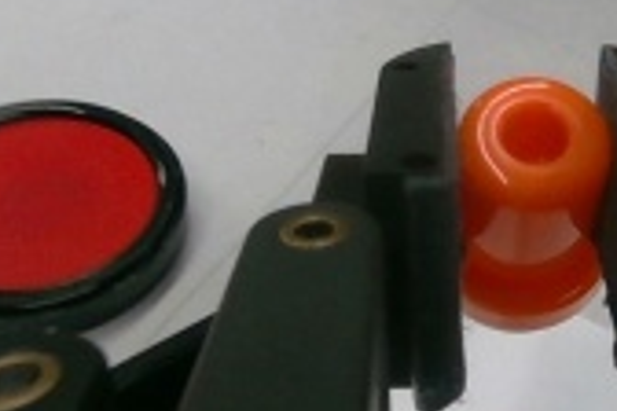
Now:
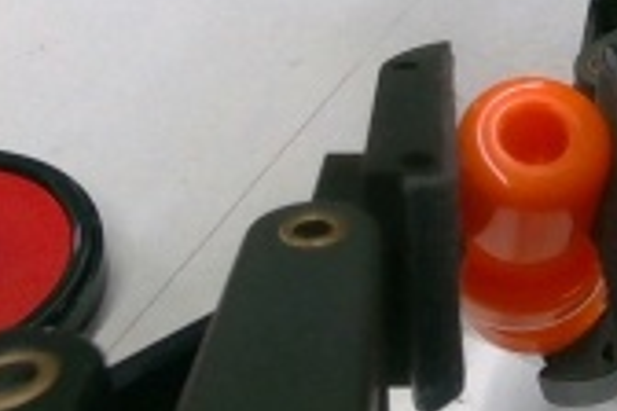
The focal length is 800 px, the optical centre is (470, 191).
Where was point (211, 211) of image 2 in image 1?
[286, 170]
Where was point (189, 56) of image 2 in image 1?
[262, 28]
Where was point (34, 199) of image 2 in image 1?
[124, 150]
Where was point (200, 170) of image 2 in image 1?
[275, 132]
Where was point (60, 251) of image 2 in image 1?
[147, 198]
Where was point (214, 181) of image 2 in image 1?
[289, 143]
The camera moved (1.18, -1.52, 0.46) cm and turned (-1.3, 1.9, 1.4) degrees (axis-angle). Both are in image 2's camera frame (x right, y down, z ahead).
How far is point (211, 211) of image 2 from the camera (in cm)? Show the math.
Match in image 1: (286, 170)
Lens distortion: small
Corrected for the turn = (286, 170) rotated by (1.3, -1.9, -1.4) degrees = (257, 156)
Disparity in y = 156 - 211 = -55 px
Pixels from centre = 156 - 191 = -35 px
Depth = (focal length · move down - pixels from centre · move ahead) / disparity = (800 · (-1.52) - (-35) · 0.46) / (-55) = (-1216 - (-16.1)) / (-55) = -1199.9 / (-55) = 21.8 cm
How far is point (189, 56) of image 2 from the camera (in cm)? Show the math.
Match in image 1: (262, 28)
Lens distortion: small
Corrected for the turn = (262, 28) rotated by (1.3, -1.9, -1.4) degrees = (228, 13)
Disparity in y = 13 - 56 = -43 px
Pixels from centre = 13 - 191 = -178 px
Depth = (focal length · move down - pixels from centre · move ahead) / disparity = (800 · (-1.52) - (-178) · 0.46) / (-43) = (-1216 - (-81.88)) / (-43) = -1134.12 / (-43) = 26.4 cm
